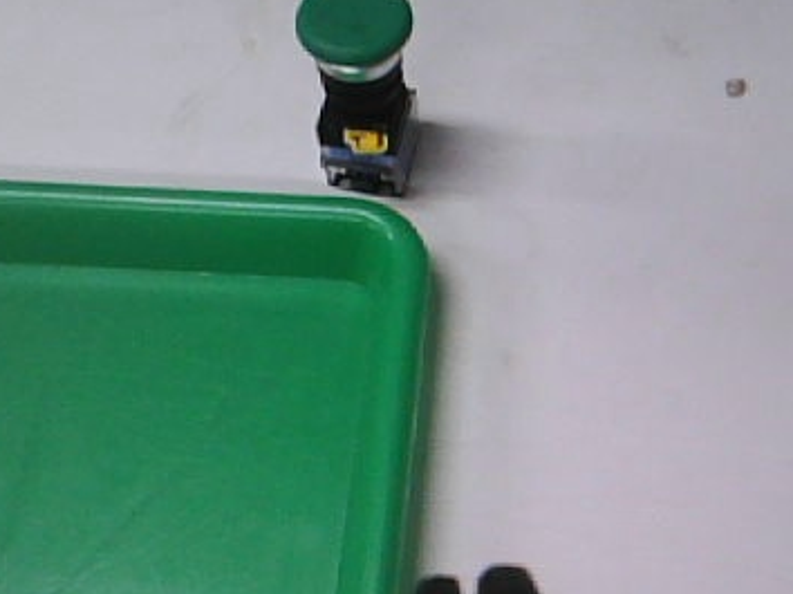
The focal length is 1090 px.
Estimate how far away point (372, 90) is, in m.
0.365
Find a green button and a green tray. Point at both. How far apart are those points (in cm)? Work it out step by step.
Green button: pixel (355, 19), depth ≈ 35.3 cm
Green tray: pixel (86, 433), depth ≈ 36.6 cm
Gap across the image ≈ 16.2 cm
Depth gap = 36.6 - 35.3 = 1.3 cm
Distance = √(gap across the image² + depth gap²) = √(16.2² + 1.3²) = 16.3 cm
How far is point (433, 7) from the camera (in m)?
0.457
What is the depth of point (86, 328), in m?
0.384
